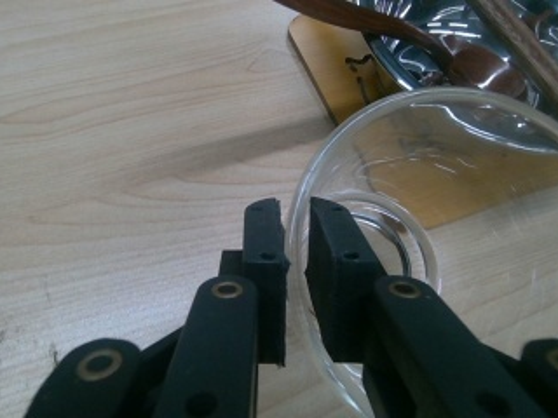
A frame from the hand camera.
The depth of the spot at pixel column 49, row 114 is 174 millimetres.
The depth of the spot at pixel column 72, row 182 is 162 millimetres.
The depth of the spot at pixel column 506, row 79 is 202 millimetres.
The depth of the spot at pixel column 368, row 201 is 171 millimetres.
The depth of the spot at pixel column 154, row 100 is 186 millimetres.
